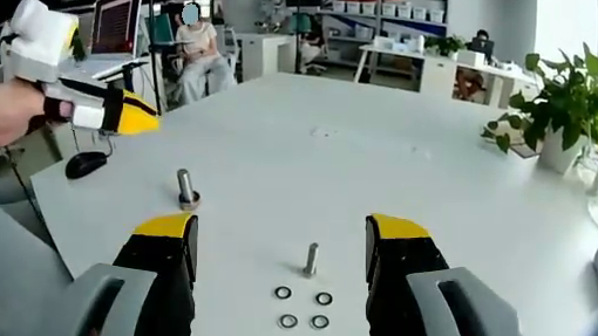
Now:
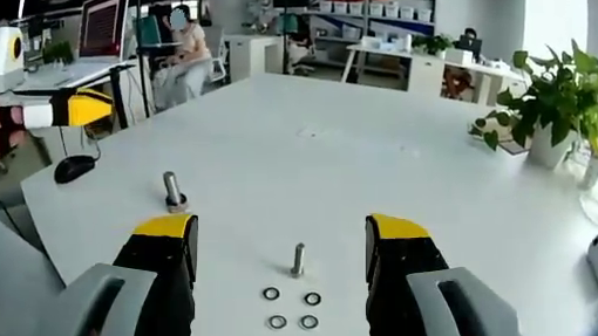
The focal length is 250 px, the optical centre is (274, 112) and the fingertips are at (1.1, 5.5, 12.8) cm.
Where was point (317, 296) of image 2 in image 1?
[328, 296]
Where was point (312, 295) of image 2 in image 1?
[323, 295]
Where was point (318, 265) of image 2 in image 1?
[330, 265]
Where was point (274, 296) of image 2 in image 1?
[286, 295]
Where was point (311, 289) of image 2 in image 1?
[322, 289]
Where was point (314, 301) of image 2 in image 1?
[326, 301]
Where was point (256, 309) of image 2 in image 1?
[267, 308]
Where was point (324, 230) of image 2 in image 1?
[333, 229]
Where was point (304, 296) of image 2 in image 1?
[315, 296]
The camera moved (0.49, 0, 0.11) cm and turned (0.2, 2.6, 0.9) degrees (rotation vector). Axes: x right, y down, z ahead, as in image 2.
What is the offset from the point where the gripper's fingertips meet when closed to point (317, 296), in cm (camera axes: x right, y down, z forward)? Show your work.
Match in image 1: (328, 296)
Lens distortion: too large to triangulate
Depth ~ 21.7 cm
Right of the camera ~ 4.7 cm
Down from the camera ~ 20.4 cm
From the fingertips = (right, down, depth) - fingertips = (4.7, 20.4, 21.7) - (1.1, 5.5, 12.8) = (3.6, 14.9, 8.9) cm
Is that point where the fingertips would close? no
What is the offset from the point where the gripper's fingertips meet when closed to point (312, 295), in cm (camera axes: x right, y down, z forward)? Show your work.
Match in image 1: (323, 295)
Lens distortion: too large to triangulate
Depth ~ 21.9 cm
Right of the camera ~ 4.2 cm
Down from the camera ~ 20.3 cm
From the fingertips = (right, down, depth) - fingertips = (4.2, 20.3, 21.9) - (1.1, 5.5, 12.8) = (3.1, 14.8, 9.1) cm
Is that point where the fingertips would close? no
